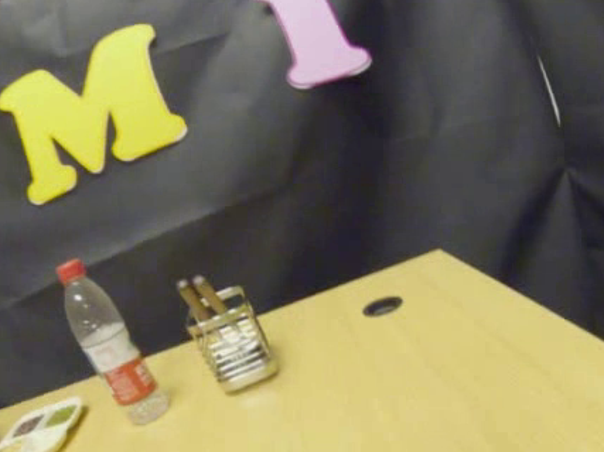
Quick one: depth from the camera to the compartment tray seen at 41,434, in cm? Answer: 51.6
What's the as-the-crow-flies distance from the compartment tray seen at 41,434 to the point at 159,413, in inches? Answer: 9.0
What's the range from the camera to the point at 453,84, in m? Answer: 0.867
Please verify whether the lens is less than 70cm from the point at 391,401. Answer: yes
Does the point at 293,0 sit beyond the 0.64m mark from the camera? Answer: yes
